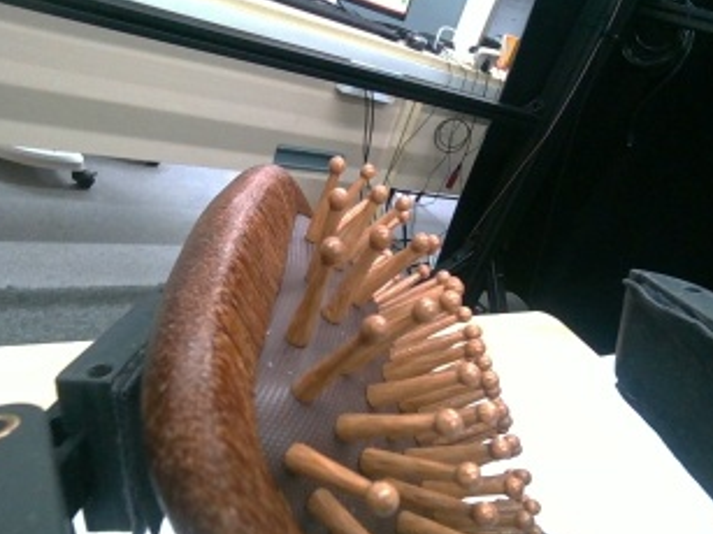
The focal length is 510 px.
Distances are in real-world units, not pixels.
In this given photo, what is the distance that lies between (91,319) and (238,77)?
667mm

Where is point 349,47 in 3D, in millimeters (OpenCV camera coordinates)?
(-17, -551, 1267)

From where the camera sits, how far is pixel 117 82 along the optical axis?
111.9 centimetres

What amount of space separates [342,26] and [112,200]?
0.907 metres

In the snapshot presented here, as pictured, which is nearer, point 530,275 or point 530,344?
point 530,344

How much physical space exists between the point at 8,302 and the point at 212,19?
2.549 ft

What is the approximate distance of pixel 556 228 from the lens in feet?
4.798

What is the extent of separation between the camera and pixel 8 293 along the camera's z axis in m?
1.169

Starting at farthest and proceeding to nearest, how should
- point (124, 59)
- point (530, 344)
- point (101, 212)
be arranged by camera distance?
point (101, 212)
point (124, 59)
point (530, 344)

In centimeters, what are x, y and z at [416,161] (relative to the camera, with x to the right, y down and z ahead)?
(19.1, -33.4, 159.3)

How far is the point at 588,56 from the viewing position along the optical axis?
3.864 ft

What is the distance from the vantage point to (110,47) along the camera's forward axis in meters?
1.067

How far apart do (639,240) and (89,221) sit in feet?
5.062

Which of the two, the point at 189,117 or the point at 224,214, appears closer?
the point at 224,214

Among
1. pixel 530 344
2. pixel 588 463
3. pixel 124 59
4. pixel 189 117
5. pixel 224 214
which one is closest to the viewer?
pixel 224 214

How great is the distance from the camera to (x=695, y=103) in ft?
3.805

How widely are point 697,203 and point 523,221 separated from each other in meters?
0.422

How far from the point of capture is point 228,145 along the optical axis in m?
1.320

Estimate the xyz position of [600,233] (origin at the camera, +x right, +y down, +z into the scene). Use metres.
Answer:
(0.679, -0.093, 1.384)

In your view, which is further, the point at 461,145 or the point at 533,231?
the point at 461,145

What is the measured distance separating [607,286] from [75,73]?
55.26 inches

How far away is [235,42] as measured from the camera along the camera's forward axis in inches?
34.07

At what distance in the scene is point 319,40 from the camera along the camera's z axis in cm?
122.5
